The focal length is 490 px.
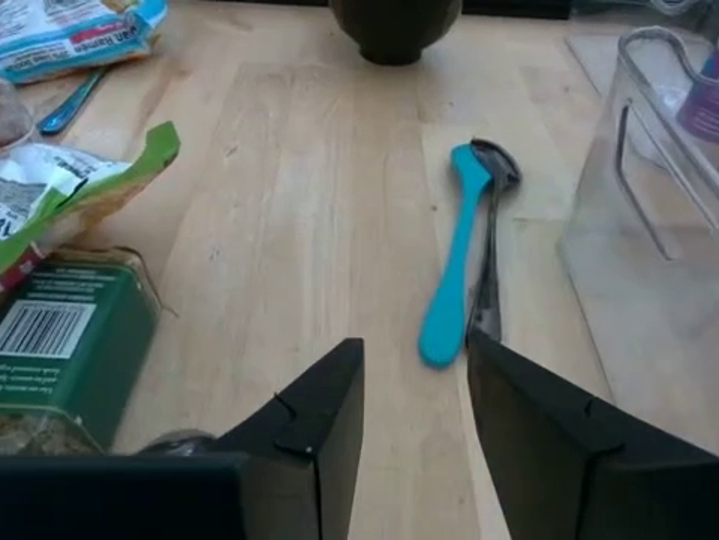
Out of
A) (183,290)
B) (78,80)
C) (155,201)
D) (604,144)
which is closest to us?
(604,144)

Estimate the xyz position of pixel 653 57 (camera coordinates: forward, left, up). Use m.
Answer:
(0.229, -0.142, 0.102)

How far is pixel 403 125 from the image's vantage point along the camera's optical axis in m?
0.346

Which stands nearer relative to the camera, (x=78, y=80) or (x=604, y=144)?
(x=604, y=144)

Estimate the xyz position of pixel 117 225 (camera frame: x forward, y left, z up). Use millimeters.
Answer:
(264, 132, 24)

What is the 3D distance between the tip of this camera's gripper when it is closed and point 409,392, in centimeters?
10.1

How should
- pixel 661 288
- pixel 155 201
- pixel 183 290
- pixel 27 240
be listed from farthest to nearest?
1. pixel 155 201
2. pixel 183 290
3. pixel 661 288
4. pixel 27 240

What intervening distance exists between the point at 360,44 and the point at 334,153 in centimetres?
13.1

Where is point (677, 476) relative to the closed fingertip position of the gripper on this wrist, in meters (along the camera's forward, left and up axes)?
(-0.066, -0.016, 0.000)

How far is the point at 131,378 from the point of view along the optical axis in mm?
196

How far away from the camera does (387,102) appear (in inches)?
14.42

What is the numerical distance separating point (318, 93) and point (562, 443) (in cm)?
35.1

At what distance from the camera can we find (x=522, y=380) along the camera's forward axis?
8.0 centimetres

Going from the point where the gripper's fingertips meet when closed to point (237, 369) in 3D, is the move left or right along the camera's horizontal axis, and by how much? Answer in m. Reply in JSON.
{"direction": "left", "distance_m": 0.065}

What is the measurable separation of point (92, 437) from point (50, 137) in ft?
0.769

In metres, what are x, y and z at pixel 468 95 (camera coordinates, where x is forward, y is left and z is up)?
(0.381, -0.086, 0.138)

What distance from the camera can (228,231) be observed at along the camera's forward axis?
0.870 ft

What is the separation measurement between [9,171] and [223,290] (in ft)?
0.321

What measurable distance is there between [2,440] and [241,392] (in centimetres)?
8.1

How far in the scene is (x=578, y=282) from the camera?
250 millimetres

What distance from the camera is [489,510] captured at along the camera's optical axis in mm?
174

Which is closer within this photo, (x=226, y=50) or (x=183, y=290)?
(x=183, y=290)

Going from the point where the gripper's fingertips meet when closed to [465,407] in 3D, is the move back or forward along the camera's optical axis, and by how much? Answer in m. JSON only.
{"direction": "forward", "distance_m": 0.092}

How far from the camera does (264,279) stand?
9.59 inches

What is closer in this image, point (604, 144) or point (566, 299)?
point (604, 144)

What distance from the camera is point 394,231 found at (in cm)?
27.1

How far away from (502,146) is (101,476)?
337mm
